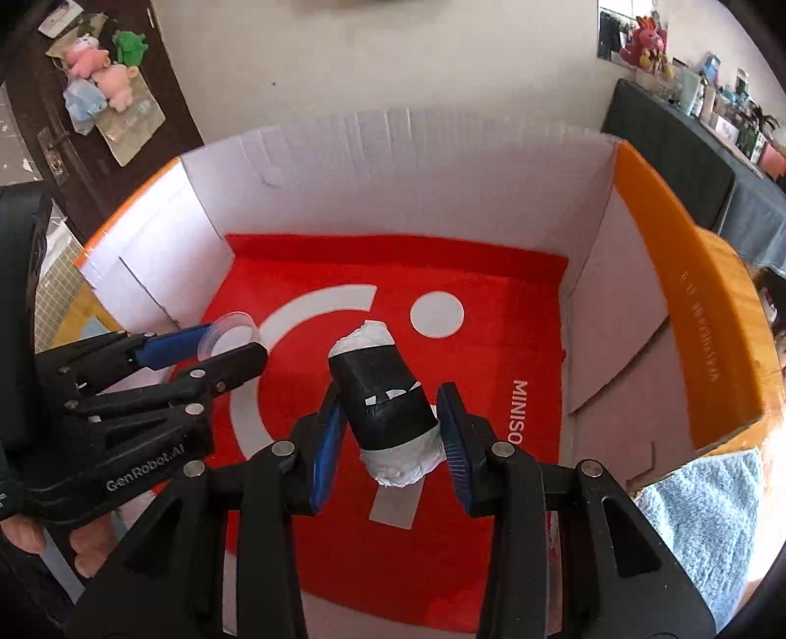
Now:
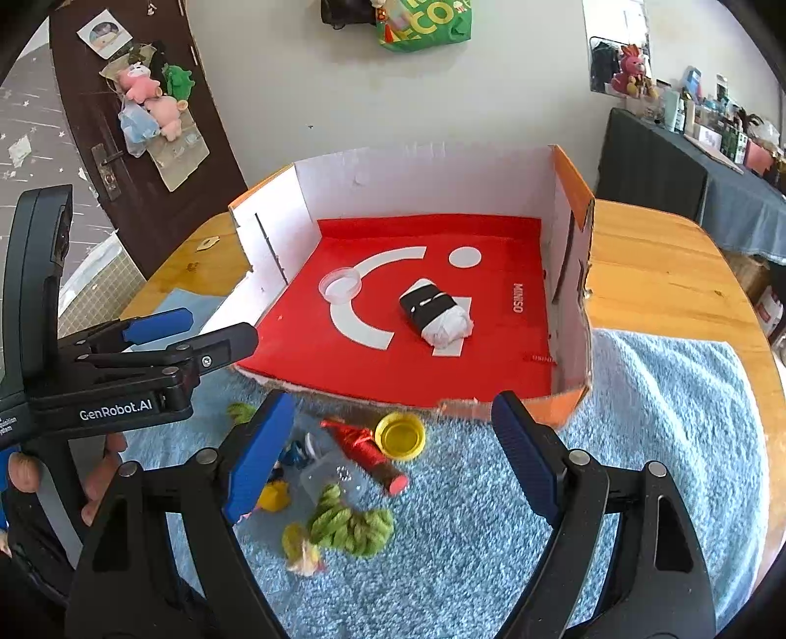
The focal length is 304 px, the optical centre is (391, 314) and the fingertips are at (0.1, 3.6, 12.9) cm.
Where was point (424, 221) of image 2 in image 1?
[381, 245]
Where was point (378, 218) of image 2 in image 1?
[312, 236]
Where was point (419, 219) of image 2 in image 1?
[374, 241]
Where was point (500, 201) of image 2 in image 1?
[508, 221]
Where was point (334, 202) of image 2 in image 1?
[244, 210]
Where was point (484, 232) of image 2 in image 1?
[474, 269]
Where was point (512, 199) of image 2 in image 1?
[528, 220]
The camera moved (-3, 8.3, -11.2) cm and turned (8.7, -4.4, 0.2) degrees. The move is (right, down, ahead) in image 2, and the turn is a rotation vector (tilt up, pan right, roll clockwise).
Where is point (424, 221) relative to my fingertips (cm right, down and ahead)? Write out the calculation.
In image 1: (381, 245)
Lens distortion: small
With the camera's turn undone = (381, 245) rotated by (-8.7, 4.4, -0.2) degrees = (404, 292)
Shift in y = 292 - 221 = 71 px
Pixels from centre = 292 - 314 = -22 px
Depth = (focal length * move down - pixels from centre * move ahead) / shift = (304 * 8.3 - (-22) * (-11.2)) / 71 = (2523.2 - 246.4) / 71 = 2276.8 / 71 = 32.1 cm
Right of the camera: about 3.7 cm
Down from the camera: about -10.1 cm
Offset = (right, down, depth) - fingertips = (3.7, -10.1, 32.1) - (0.1, 3.6, 12.9) = (3.6, -13.7, 19.2) cm
Between the fingers? no
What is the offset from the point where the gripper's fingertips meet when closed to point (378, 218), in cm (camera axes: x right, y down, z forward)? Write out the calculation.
In image 1: (312, 236)
Lens distortion: small
With the camera's turn undone = (312, 236) rotated by (-8.7, 4.4, -0.2) degrees = (338, 285)
Shift in y = 285 - 218 = 67 px
Pixels from centre = 285 - 314 = -29 px
Depth = (focal length * move down - pixels from centre * move ahead) / shift = (304 * 8.3 - (-29) * (-11.2)) / 67 = (2523.2 - 324.8) / 67 = 2198.4 / 67 = 32.8 cm
Right of the camera: about -1.4 cm
Down from the camera: about -10.7 cm
Offset = (right, down, depth) - fingertips = (-1.4, -10.7, 32.8) - (0.1, 3.6, 12.9) = (-1.5, -14.3, 19.9) cm
Between the fingers? no
